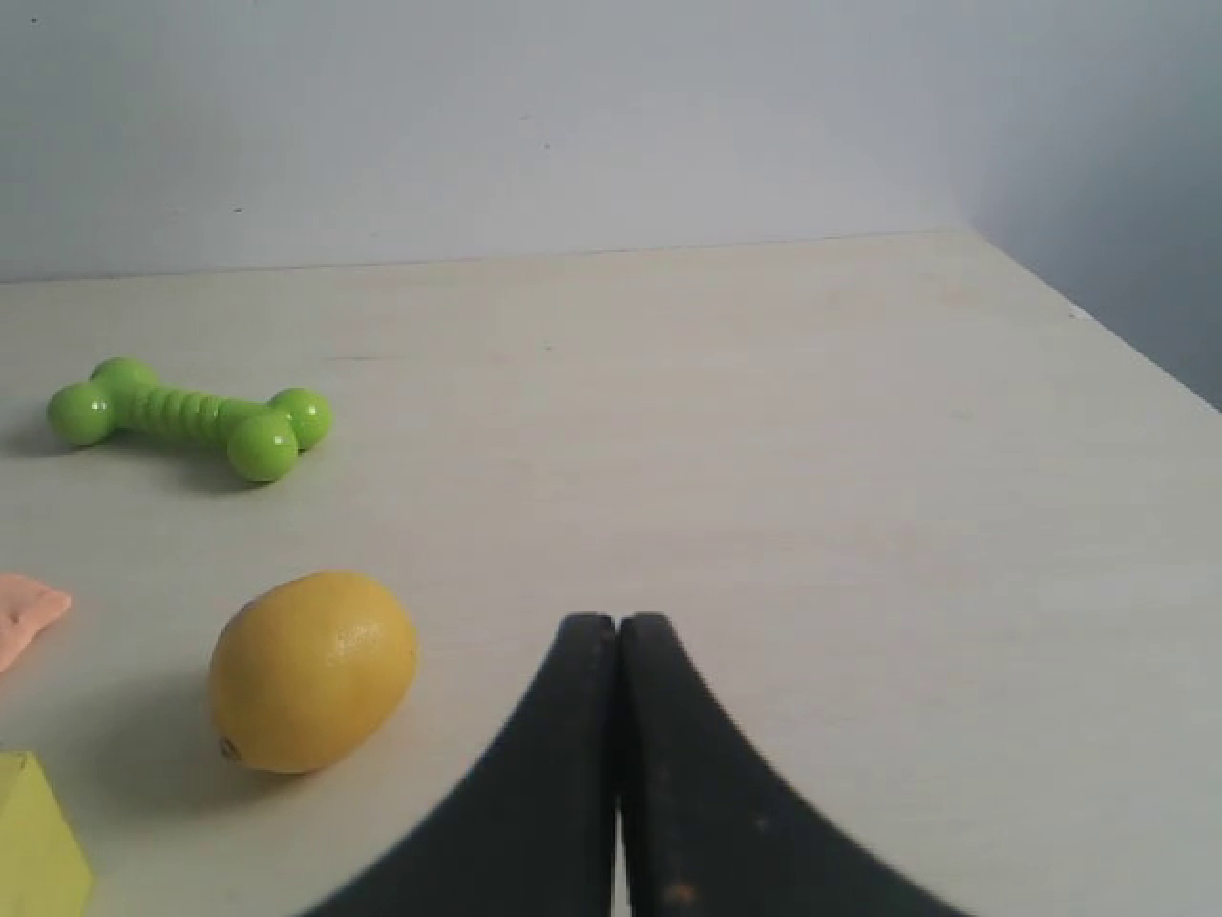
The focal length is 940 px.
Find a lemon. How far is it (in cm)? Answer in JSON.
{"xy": [312, 667], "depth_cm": 28.6}
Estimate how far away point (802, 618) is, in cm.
37.8
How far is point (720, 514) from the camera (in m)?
0.432
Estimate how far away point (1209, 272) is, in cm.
79.4
